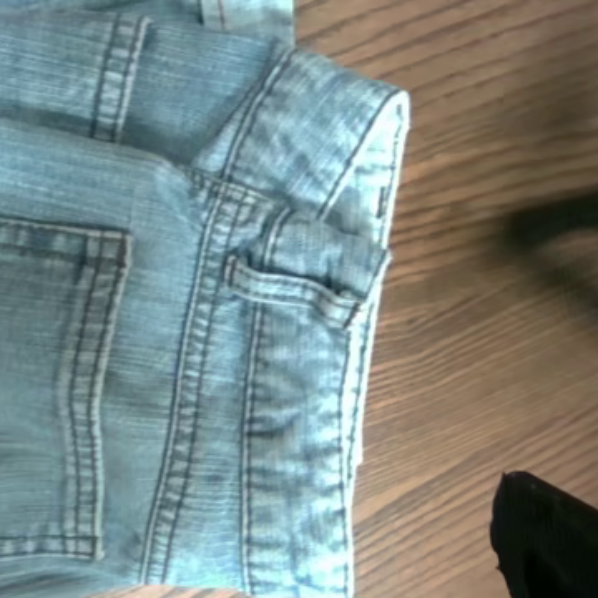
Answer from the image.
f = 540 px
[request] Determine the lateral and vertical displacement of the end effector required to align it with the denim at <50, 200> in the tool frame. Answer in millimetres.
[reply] It's 66mm to the left and 20mm up in the gripper's frame.
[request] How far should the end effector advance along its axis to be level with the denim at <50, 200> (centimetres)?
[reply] Estimated 11.6cm.
